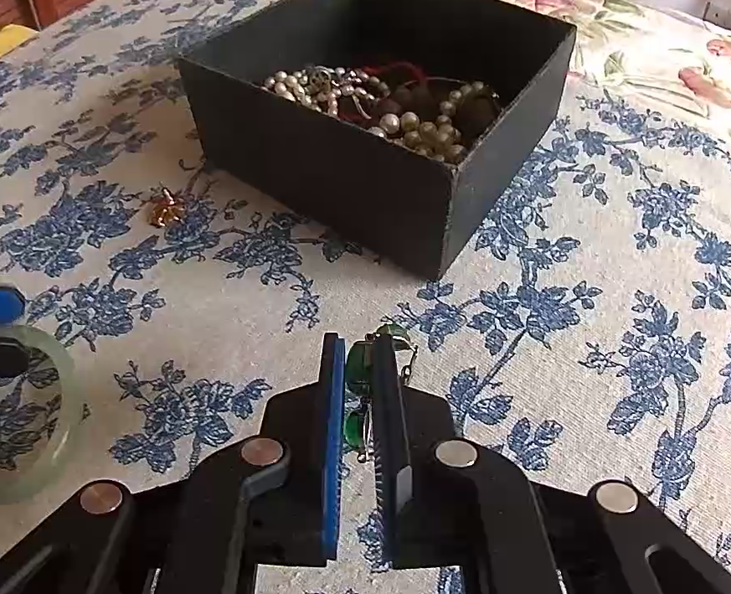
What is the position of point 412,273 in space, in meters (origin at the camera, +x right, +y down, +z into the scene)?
(0.017, -0.009, 0.191)

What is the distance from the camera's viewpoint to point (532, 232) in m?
0.201

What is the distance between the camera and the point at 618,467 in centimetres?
14.5

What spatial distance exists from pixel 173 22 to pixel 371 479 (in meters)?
0.341

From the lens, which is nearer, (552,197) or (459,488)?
(459,488)

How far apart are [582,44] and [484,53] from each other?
2.647 ft

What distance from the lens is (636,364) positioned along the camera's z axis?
6.54 inches

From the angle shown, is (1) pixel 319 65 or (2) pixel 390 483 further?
(1) pixel 319 65

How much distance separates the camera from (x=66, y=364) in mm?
169

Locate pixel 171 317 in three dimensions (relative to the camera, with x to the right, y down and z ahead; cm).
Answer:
(-7.1, 0.9, 18.1)

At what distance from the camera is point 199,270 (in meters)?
0.194

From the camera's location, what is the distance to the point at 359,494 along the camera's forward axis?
14.6 centimetres

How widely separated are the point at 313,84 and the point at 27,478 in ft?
0.682

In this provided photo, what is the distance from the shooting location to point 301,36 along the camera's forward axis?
0.761 feet

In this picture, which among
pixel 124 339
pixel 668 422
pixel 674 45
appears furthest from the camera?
pixel 674 45

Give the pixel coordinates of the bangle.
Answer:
[12,420]

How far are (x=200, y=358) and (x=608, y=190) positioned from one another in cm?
18.7

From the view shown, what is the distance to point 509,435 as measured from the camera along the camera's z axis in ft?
0.508
